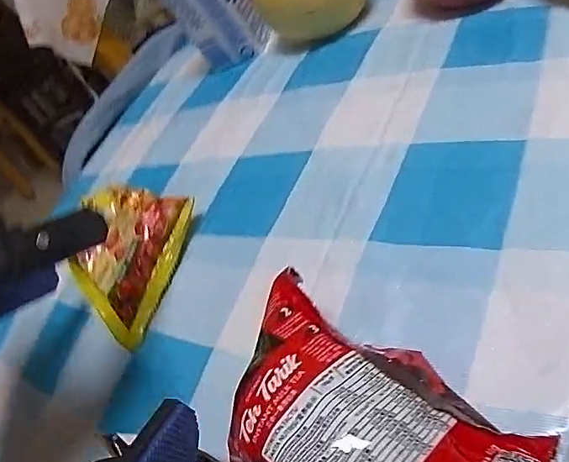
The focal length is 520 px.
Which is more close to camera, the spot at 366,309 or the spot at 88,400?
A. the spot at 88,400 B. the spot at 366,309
B.
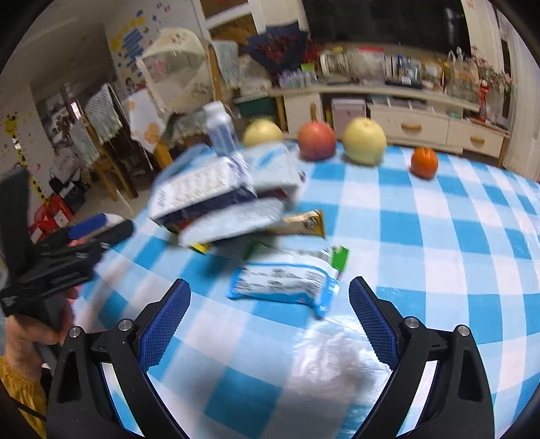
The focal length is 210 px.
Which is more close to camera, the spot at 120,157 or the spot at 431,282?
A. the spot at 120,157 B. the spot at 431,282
B.
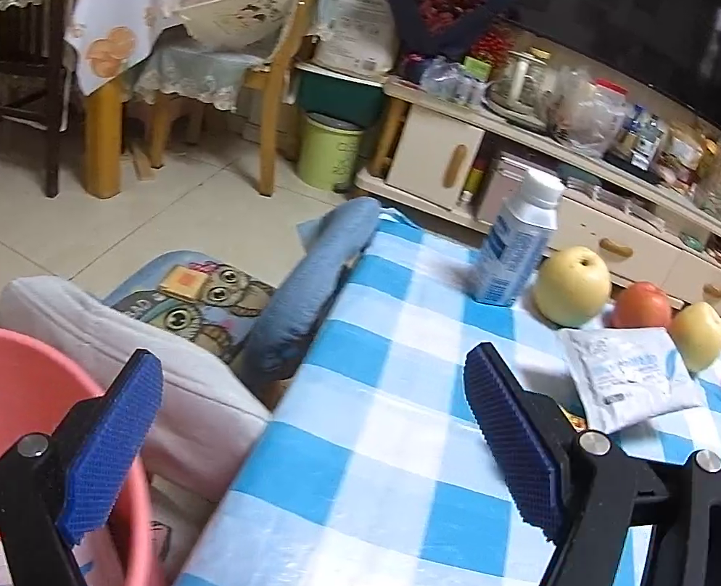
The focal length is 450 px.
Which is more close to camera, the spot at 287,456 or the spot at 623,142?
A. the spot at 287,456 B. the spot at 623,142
A.
